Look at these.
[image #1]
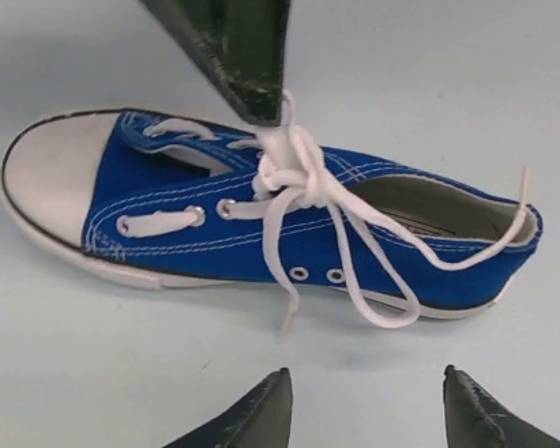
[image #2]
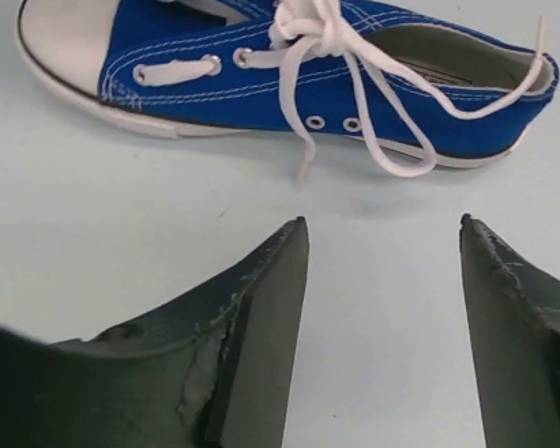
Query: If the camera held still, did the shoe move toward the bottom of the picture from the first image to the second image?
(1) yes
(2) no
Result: 2
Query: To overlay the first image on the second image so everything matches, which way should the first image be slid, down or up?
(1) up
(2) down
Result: 1
